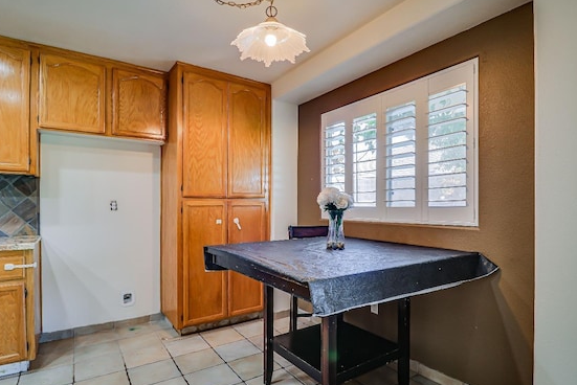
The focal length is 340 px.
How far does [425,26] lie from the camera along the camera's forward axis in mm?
2036

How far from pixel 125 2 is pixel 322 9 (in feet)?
4.07

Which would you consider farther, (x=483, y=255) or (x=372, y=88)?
(x=372, y=88)

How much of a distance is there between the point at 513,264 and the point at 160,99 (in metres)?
3.15

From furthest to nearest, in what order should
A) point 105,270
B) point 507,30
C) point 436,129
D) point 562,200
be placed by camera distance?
point 105,270
point 436,129
point 507,30
point 562,200

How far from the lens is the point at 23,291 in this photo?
246 cm

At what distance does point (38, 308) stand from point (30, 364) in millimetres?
436

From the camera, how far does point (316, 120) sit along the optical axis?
3.47 meters

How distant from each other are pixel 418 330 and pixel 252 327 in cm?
161

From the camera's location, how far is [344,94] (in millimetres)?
3105

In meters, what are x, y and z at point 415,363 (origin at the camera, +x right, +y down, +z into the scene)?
(0.91, 1.22, 2.38)

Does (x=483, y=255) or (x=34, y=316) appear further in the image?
(x=34, y=316)

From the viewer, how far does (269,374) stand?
222cm

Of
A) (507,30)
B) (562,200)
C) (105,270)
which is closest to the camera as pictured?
(562,200)

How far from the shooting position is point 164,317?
3455mm

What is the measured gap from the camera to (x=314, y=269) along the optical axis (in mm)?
1521

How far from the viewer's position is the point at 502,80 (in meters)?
1.91

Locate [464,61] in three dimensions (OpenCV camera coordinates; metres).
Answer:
(1.14, -0.85, 2.10)

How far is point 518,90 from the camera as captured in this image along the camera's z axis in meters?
1.83

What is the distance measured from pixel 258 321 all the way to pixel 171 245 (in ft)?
3.87

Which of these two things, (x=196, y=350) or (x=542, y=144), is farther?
(x=196, y=350)

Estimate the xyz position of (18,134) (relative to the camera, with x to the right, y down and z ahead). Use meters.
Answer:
(-2.06, -0.45, 2.65)

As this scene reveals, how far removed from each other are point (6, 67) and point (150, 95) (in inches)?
40.2
